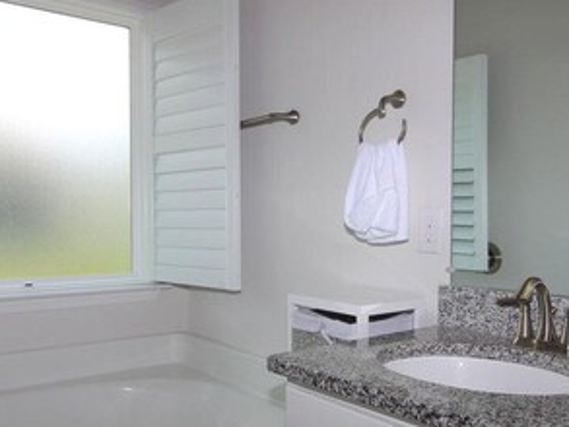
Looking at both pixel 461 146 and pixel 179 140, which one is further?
pixel 179 140

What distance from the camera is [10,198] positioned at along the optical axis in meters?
2.46

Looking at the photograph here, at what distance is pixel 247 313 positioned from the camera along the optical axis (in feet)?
8.12

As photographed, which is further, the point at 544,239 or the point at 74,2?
the point at 74,2

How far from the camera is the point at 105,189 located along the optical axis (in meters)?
2.70

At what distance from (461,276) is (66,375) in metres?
1.61

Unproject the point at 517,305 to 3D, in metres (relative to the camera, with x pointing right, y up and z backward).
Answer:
(0.56, -0.22, -1.46)

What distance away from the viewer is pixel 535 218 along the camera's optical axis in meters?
1.57

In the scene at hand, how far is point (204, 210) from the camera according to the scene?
2.39 metres

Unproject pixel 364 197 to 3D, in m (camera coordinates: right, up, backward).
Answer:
(0.24, 0.05, -1.84)

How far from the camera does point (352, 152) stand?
2016 mm

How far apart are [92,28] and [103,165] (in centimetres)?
57

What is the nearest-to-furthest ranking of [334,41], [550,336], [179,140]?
[550,336] < [334,41] < [179,140]

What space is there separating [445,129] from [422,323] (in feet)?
1.79

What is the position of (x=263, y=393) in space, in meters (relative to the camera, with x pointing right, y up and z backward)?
(-0.08, -0.68, -2.34)

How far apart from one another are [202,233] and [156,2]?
106 centimetres

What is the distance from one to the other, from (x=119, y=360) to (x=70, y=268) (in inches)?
16.8

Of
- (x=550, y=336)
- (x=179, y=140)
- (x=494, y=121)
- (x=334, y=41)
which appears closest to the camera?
(x=550, y=336)

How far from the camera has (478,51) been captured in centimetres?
167

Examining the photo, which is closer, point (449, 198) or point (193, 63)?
point (449, 198)

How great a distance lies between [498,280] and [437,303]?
0.19 metres

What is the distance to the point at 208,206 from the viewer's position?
2.36 metres

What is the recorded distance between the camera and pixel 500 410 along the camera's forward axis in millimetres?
951
